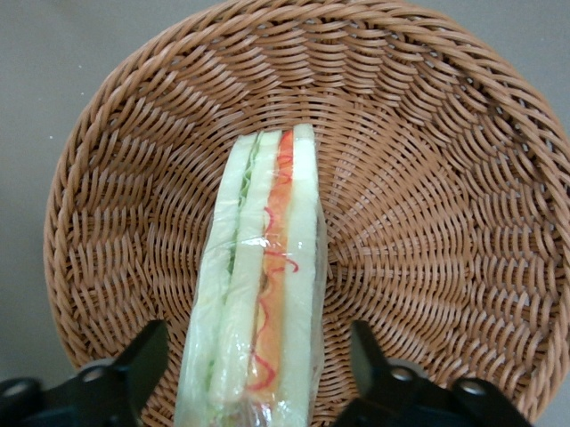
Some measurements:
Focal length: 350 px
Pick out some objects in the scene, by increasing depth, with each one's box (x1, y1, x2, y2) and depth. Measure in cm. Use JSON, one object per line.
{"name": "wrapped sandwich", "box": [175, 125, 326, 427], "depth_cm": 12.5}
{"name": "brown wicker basket", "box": [45, 0, 570, 425], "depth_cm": 21.0}

